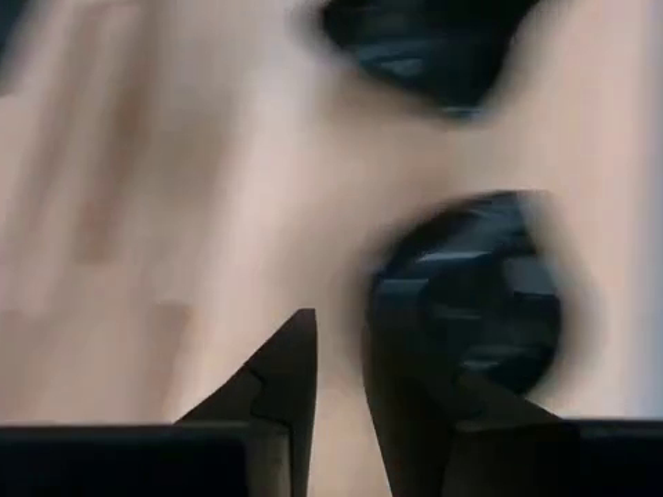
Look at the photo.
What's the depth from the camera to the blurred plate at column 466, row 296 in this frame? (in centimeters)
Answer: 18.4
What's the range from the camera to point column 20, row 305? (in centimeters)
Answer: 33.3
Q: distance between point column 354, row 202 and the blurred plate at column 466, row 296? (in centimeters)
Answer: 6.6
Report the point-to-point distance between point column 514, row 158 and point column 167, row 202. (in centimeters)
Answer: 25.9
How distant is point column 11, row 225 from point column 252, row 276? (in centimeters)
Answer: 26.7
